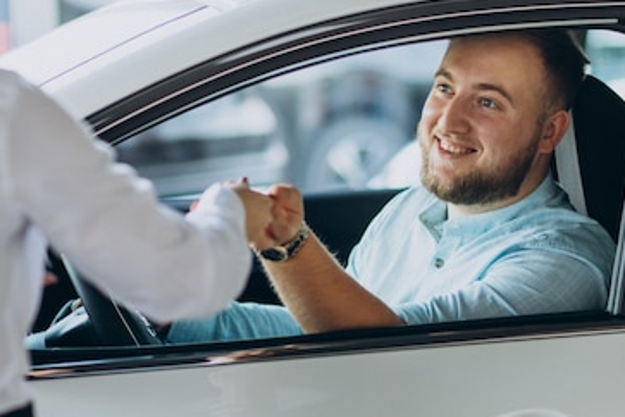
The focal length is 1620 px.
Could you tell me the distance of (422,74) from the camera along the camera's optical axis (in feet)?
34.2

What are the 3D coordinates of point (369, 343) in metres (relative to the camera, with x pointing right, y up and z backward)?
(0.08, -0.20, -2.39)

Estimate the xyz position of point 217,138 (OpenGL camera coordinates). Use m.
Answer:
(-0.61, 0.45, -10.46)

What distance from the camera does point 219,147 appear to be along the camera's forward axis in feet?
34.3

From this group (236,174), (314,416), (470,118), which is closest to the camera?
(314,416)

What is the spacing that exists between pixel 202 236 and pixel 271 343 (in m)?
0.59

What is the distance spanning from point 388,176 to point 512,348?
98.9 inches

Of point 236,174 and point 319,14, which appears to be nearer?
point 319,14

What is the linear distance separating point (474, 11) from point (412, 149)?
1988 mm

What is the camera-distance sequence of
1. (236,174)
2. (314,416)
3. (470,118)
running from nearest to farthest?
(314,416) → (470,118) → (236,174)

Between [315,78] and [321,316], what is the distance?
8160 mm

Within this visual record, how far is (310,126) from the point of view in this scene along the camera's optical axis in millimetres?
10561

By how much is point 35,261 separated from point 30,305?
0.05m

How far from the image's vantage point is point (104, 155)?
1.76 meters

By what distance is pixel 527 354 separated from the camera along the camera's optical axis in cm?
240

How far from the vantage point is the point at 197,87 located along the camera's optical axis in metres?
2.40

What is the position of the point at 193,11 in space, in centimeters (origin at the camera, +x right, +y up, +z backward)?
(-19, 31, -257)

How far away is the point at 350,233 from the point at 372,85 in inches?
266

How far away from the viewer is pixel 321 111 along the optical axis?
10576mm

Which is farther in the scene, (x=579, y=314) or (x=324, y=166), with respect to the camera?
(x=324, y=166)

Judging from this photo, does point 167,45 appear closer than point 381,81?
Yes

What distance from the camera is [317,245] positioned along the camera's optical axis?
2.60 m

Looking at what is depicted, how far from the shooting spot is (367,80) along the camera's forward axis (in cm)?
1045
